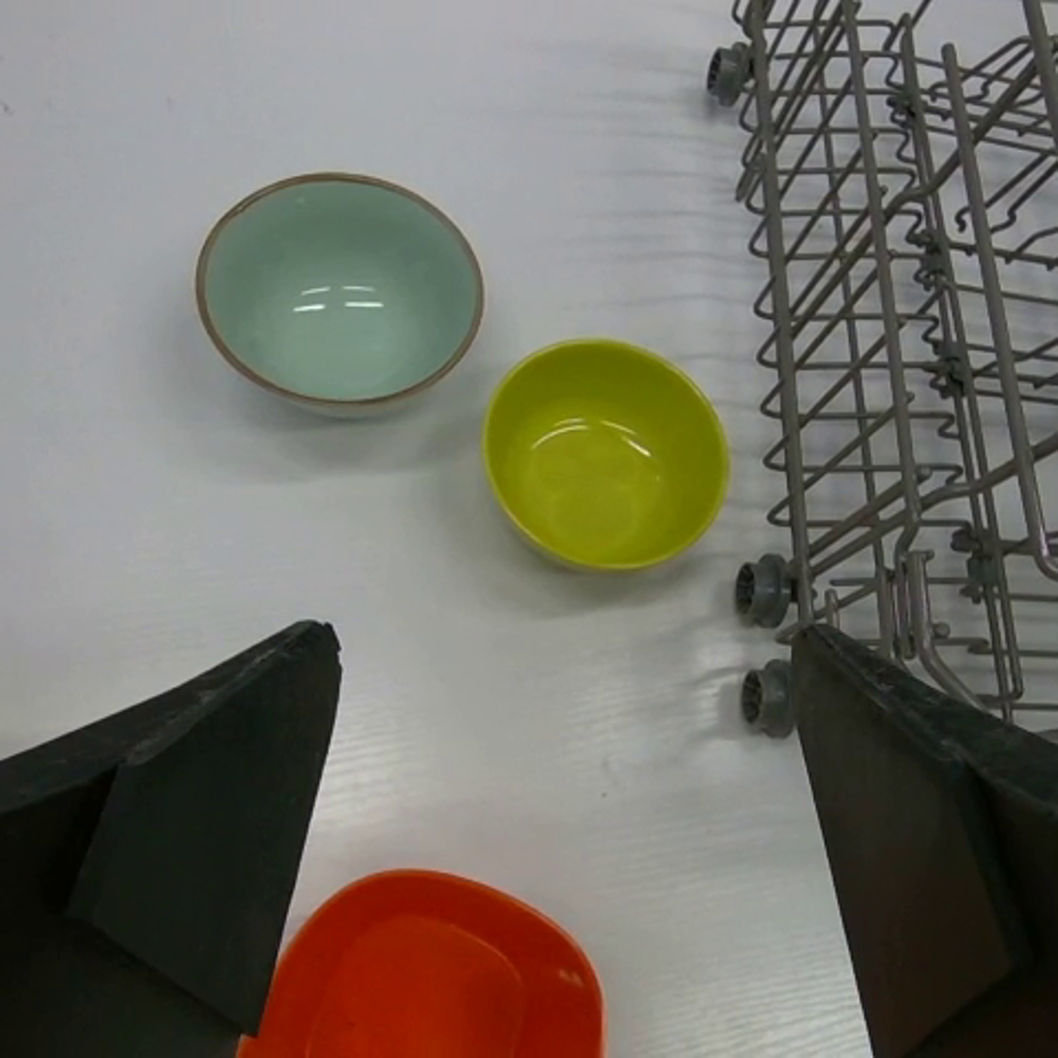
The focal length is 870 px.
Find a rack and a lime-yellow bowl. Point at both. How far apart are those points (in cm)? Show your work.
Rack: at (1032, 452), depth ≈ 25.5 cm
Lime-yellow bowl: at (602, 439), depth ≈ 43.5 cm
Gap across the image ≈ 13.0 cm
Depth gap = 43.5 - 25.5 = 18.0 cm
Straight-line distance = √(gap across the image² + depth gap²) = √(13.0² + 18.0²) = 22.2 cm
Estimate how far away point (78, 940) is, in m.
0.07
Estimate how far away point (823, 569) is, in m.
0.40
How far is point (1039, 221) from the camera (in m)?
0.55
